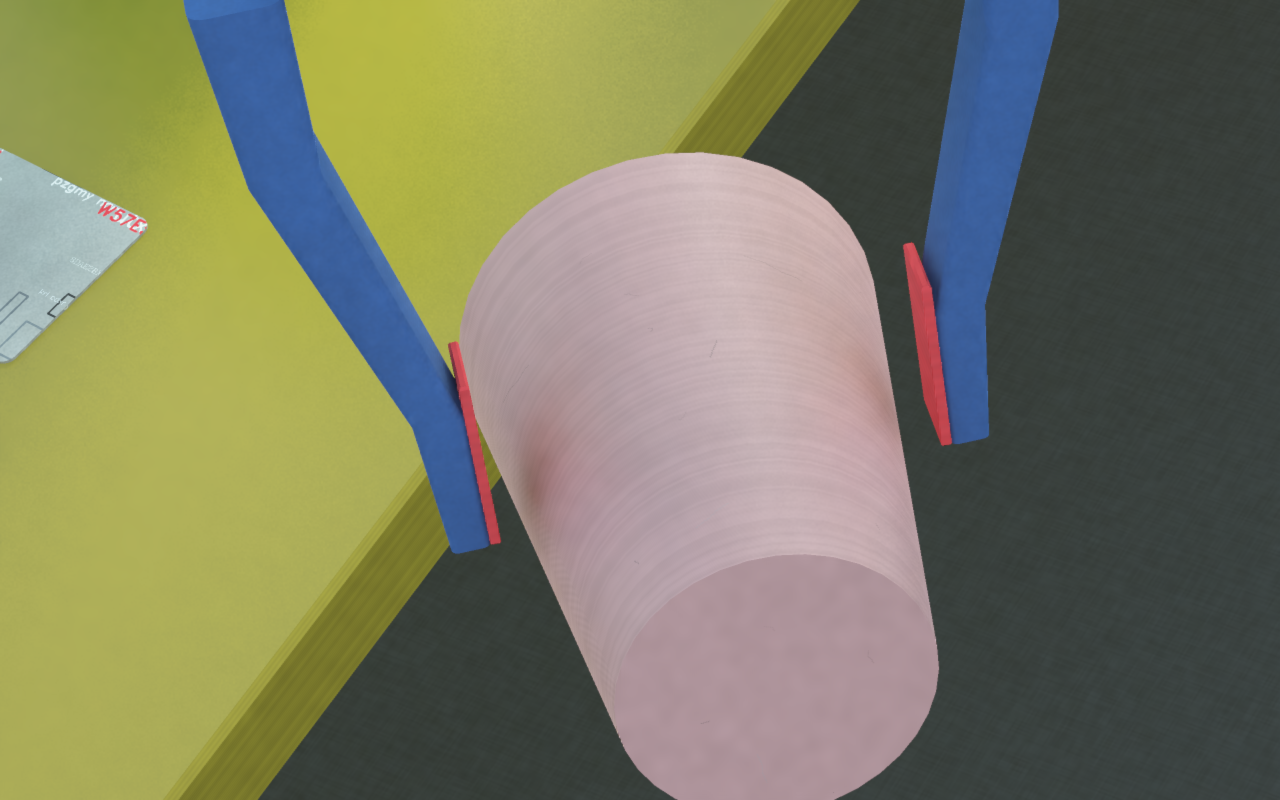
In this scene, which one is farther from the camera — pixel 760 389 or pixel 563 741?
pixel 563 741

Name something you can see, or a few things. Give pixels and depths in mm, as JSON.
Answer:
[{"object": "cup", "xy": [711, 471], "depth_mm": 701}]

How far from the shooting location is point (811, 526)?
0.692 metres

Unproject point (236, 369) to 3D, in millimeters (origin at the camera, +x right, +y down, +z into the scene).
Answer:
(-97, -7, 1095)

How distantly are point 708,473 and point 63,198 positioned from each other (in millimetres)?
472

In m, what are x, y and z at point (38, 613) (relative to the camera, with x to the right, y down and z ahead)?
(-0.139, 0.049, 1.054)

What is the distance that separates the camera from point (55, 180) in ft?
3.764

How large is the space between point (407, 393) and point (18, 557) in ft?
1.229

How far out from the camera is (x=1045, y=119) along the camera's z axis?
80.53 inches

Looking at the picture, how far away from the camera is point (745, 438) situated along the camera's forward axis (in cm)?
70.6

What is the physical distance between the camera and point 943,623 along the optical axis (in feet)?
6.121

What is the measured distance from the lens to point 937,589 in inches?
73.94

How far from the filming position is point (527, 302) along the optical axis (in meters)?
0.750

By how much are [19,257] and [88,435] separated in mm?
65

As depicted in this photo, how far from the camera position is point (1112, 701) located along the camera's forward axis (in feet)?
5.989

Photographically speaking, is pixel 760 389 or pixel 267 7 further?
pixel 760 389

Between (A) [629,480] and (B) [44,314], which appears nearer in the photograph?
(A) [629,480]

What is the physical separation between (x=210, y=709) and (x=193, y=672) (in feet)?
0.040
